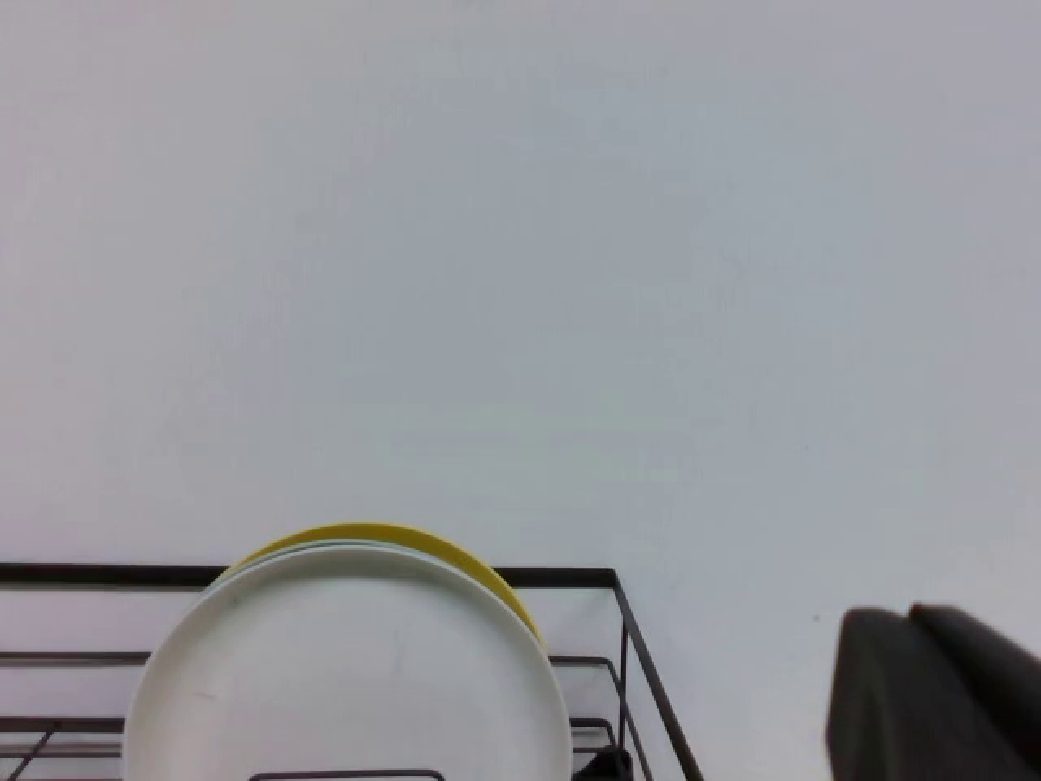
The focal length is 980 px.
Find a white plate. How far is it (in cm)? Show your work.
Position in the image: (355, 658)
Endpoints: (148, 663), (548, 663)
Size in the image = 548 - 148 = 400 px
True size ≈ 16.2 cm
Distance = focal length · true size / size in the image = 980 · 16.2 / 400 = 39.7 cm
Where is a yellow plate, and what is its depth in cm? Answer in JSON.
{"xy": [428, 544], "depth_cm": 44.6}
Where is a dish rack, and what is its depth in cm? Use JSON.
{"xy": [44, 747], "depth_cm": 53.6}
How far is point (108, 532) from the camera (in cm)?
53.4
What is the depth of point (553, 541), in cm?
55.4
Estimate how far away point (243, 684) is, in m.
0.418
